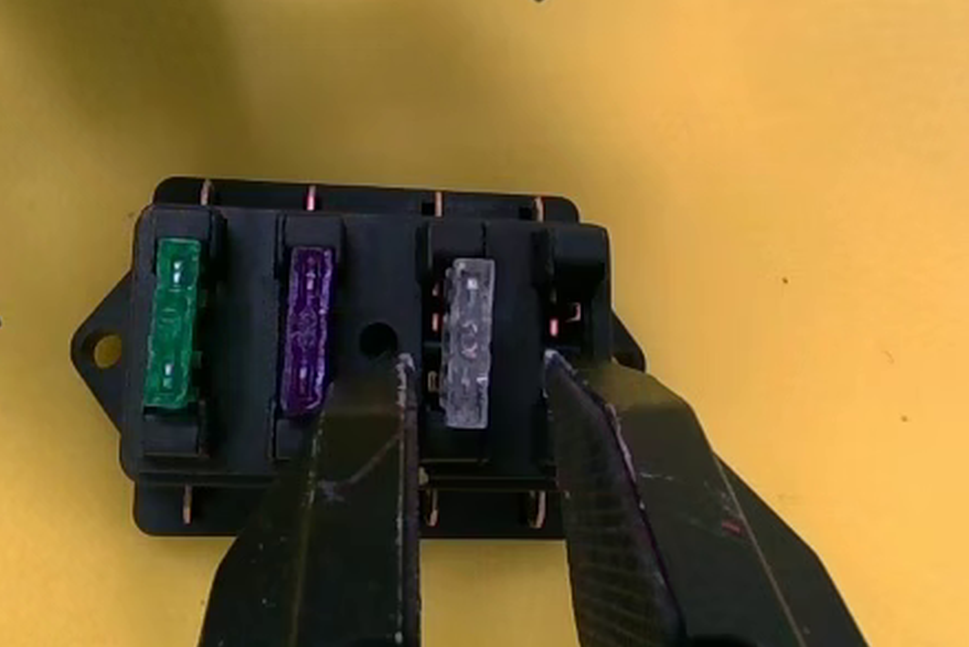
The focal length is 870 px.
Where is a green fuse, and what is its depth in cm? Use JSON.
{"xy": [175, 352], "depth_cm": 10.9}
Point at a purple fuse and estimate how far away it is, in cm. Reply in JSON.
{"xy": [305, 343], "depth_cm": 11.3}
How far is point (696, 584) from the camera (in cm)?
6.2
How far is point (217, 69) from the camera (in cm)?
13.9
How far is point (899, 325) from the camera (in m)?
0.14
